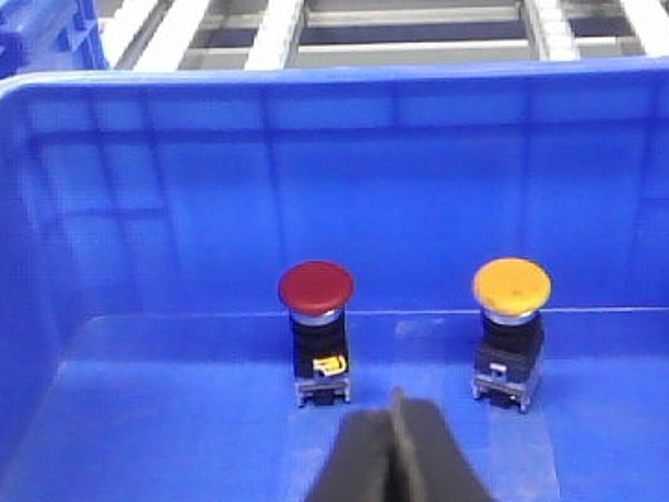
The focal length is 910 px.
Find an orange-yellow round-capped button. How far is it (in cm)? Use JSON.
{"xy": [514, 288], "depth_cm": 45.2}
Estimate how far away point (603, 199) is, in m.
0.51
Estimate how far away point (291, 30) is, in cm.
103.3
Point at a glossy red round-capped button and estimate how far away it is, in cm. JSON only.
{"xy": [315, 288], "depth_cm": 46.6}
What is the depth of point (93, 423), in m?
0.50
